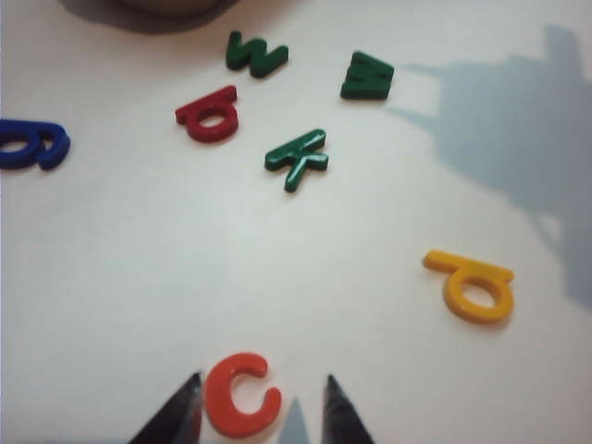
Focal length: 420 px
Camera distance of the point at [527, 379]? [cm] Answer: about 14.2 cm
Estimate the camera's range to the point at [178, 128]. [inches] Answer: about 7.5 in
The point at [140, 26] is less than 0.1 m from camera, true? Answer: nope
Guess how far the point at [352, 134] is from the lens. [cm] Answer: about 19.7 cm
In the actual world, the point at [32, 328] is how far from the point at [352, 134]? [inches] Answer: about 5.8 in
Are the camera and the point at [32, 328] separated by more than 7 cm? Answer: yep
